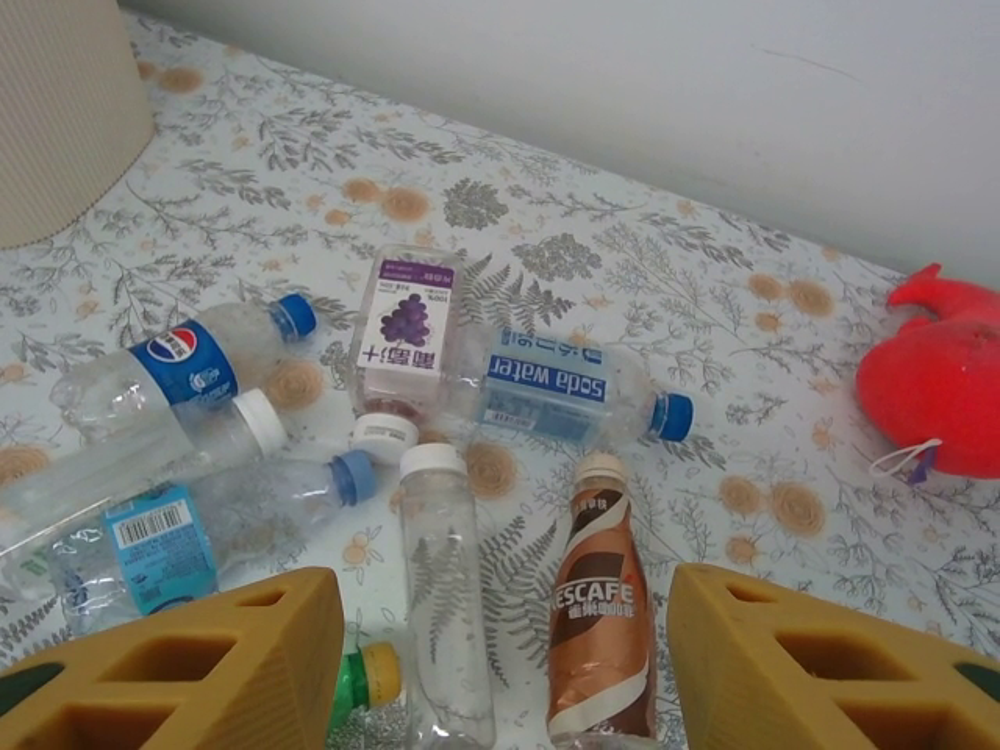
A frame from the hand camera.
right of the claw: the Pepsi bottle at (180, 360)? No.
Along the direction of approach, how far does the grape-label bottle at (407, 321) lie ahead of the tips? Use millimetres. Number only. 321
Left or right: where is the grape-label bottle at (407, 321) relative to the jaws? left
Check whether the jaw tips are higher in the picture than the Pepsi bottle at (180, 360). No.
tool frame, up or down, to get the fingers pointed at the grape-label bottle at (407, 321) down
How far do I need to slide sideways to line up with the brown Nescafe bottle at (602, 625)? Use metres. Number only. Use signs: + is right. +0.050
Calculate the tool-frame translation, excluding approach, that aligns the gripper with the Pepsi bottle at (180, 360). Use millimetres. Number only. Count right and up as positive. -190, -80
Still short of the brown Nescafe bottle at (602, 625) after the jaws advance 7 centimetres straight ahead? Yes.
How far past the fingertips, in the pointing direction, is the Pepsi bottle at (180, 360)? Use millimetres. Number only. 258
